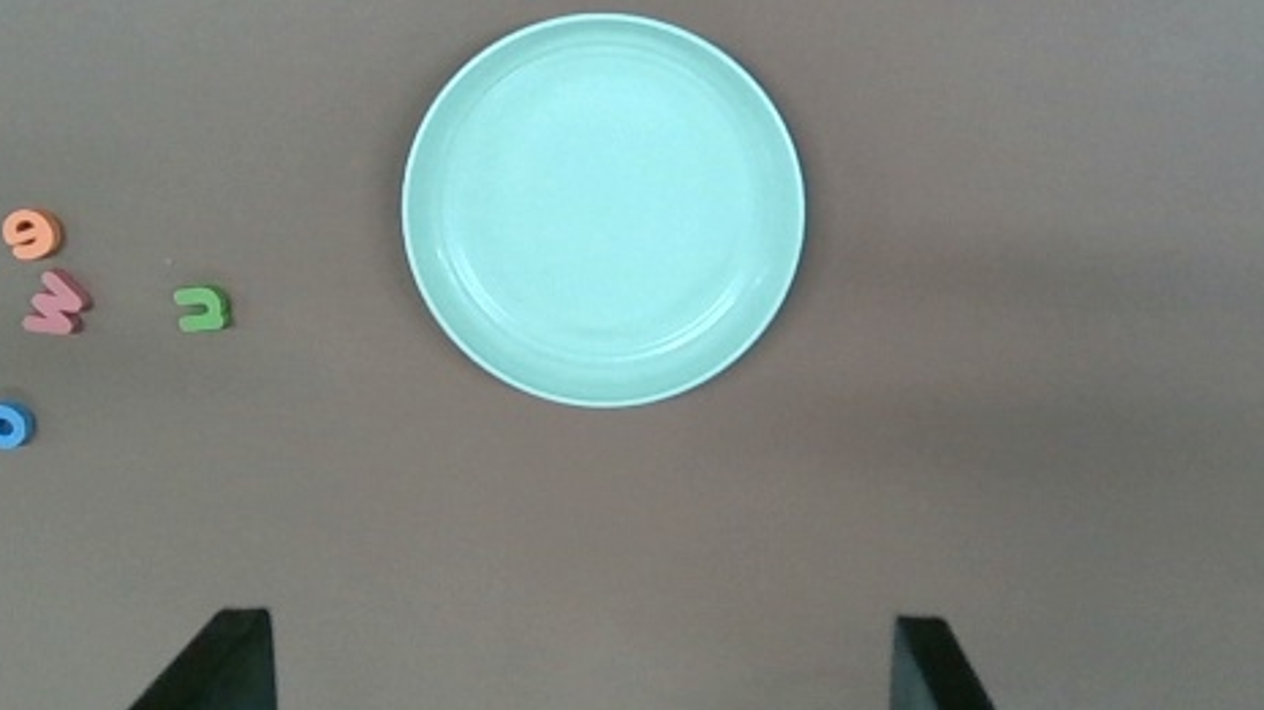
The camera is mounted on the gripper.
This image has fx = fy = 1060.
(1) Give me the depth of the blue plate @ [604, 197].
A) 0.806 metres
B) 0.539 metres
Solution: B
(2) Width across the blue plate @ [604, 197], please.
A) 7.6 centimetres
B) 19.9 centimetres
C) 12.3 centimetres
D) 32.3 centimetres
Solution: B
